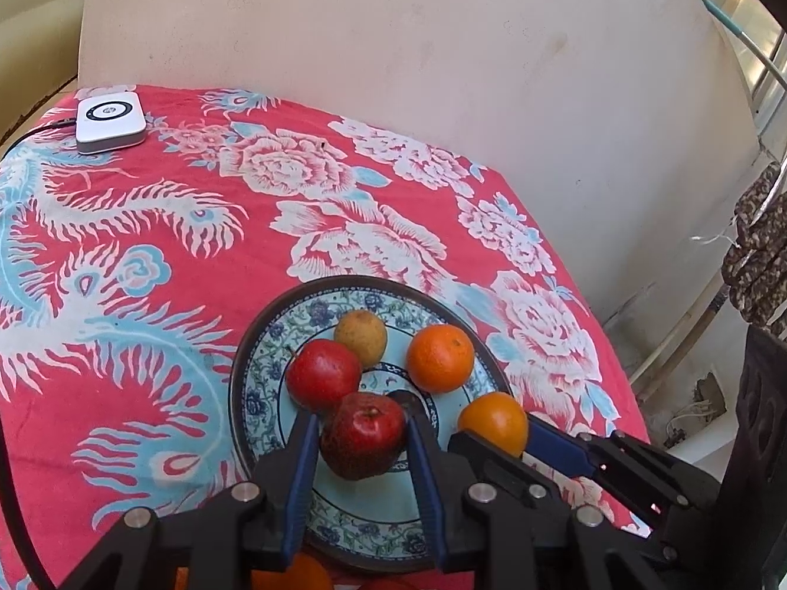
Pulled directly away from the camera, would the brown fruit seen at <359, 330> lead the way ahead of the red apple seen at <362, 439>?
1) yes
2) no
1
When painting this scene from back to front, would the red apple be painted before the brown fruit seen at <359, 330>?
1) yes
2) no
2
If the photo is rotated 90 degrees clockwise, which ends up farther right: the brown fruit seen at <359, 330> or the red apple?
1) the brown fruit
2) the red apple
1
